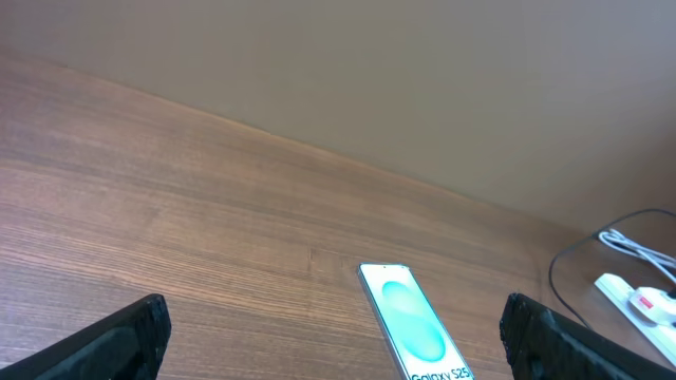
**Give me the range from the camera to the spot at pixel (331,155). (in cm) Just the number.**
62.1

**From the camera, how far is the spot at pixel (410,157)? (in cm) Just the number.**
66.2

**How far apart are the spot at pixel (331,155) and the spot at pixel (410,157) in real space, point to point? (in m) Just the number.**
0.157

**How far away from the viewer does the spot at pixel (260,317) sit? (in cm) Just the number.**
28.9

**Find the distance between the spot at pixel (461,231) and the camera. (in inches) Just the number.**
22.2

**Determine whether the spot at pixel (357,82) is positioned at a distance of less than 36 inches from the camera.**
yes

